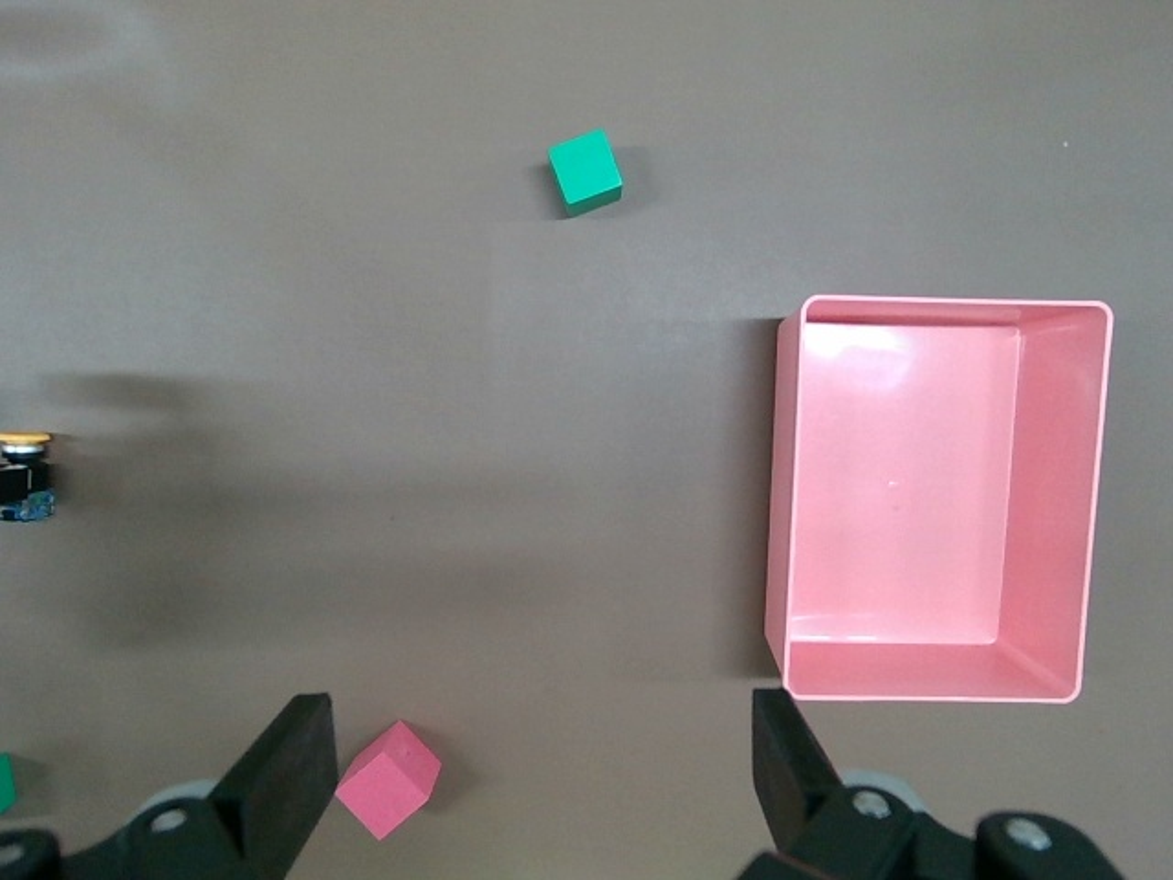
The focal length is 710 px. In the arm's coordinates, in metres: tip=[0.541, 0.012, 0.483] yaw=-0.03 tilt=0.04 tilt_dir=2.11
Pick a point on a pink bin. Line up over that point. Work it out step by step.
Pink bin: at (792, 495)
Going straight down, the gripper lands at: (586, 464)
Gap right in the picture ≈ 0.167 m
Gap up in the picture ≈ -0.018 m
Picture right, in the arm's axes = (cos(yaw), sin(yaw)) = (cos(-0.03), sin(-0.03)) = (1.000, -0.030)
Picture up, in the arm's axes = (-sin(yaw), cos(yaw)) = (0.030, 1.000)
Move = gap right × picture right + gap up × picture up = 0.167 × (1.000, -0.030) + (-0.018) × (0.030, 1.000) = (0.166, -0.023) m
Goal = tip + move = (0.541, 0.012) + (0.166, -0.023) = (0.707, -0.011) m
Distance to move = √(0.166² + (-0.023)²) = 0.168 m
Lined up before the move (within 0.02 m)? 0.168 ≥ 0.02, so no
